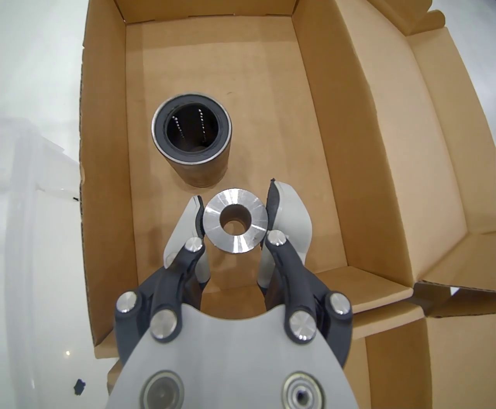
What's the smaller silver bushing at (236, 199)'s width?
Answer:
3.8 centimeters
Next, the distance between the dark cylindrical bearing at (192, 128) and the smaller silver bushing at (236, 199).
Answer:
7.0 centimeters
So which is further, the smaller silver bushing at (236, 199) or the dark cylindrical bearing at (192, 128)?
Answer:
the dark cylindrical bearing
